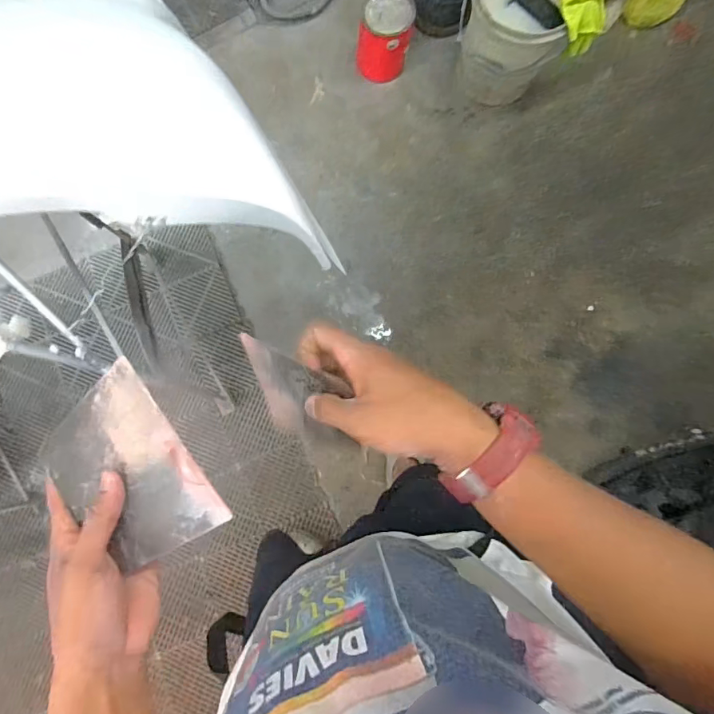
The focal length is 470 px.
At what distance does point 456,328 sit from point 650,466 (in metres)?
0.606

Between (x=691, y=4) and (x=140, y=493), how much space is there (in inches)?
85.68

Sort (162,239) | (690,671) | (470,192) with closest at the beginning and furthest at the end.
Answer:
(690,671)
(162,239)
(470,192)

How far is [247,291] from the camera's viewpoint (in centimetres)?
151.0

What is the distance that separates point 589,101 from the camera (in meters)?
1.655

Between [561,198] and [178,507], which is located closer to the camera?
[178,507]

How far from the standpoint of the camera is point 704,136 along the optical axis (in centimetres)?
167.1

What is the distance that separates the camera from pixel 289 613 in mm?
383

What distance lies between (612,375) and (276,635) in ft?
4.485

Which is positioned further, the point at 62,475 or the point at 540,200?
the point at 540,200

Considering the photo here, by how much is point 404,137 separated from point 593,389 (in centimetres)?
98.6

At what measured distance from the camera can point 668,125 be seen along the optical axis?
1721 millimetres

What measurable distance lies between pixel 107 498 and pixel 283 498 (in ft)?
3.571

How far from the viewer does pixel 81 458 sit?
13.40 inches

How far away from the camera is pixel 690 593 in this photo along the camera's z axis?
30.3 cm

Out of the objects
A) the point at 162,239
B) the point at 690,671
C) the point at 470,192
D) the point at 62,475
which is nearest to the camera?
the point at 690,671

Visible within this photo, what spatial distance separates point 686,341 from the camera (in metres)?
1.375

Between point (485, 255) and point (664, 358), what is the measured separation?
1.834 ft

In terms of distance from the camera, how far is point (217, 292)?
1396 mm

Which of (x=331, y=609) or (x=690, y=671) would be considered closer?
(x=690, y=671)

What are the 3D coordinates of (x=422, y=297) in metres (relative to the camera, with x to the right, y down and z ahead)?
(0.186, -0.186, 1.462)

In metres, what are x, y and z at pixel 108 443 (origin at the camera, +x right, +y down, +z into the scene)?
(-0.190, 0.065, 0.338)

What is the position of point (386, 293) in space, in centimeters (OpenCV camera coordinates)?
(7.9, -19.7, 144.5)
